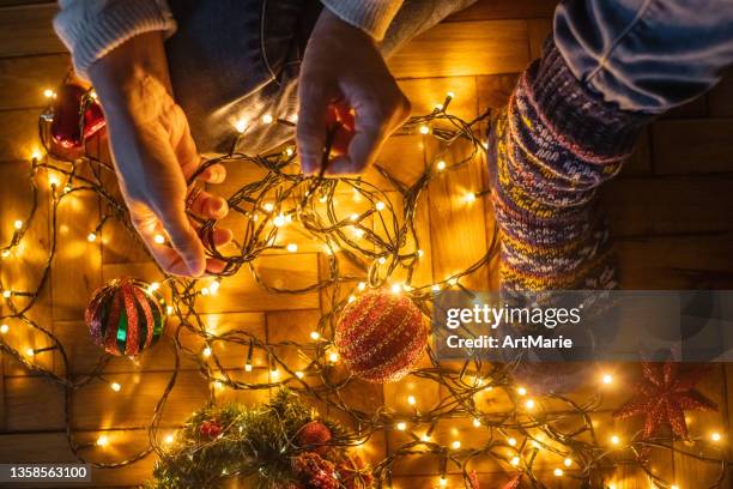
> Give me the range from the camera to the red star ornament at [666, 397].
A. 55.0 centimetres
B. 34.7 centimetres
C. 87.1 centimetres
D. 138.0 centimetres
C
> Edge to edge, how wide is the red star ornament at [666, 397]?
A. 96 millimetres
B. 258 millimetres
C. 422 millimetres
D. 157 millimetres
A
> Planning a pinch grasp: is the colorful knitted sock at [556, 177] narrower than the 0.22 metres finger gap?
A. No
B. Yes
B
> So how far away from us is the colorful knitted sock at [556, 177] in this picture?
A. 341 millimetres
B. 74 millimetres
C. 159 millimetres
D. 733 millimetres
D
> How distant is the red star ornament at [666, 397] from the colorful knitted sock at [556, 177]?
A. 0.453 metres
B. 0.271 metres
B
